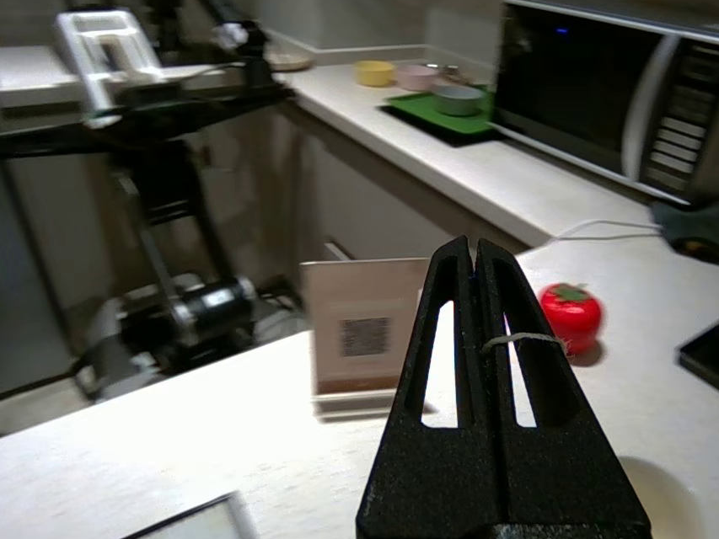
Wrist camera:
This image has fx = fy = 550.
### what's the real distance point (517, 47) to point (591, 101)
19.5 cm

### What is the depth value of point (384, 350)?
51.1 cm

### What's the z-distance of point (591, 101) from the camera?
91.8 cm

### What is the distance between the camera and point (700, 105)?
76.2 cm

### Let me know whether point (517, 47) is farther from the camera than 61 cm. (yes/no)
yes

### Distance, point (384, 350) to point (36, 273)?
154.2 cm

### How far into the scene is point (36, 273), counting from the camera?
172.0 cm

